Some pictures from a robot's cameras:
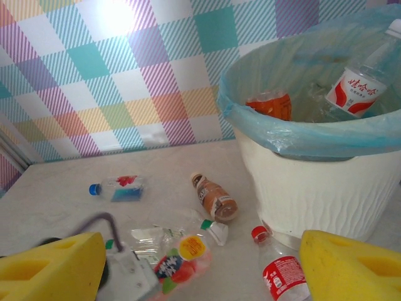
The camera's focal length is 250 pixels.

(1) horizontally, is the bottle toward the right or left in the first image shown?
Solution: right
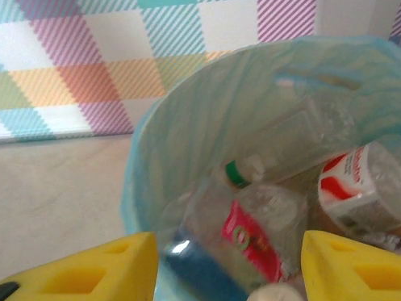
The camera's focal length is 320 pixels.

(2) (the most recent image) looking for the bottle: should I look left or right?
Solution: right
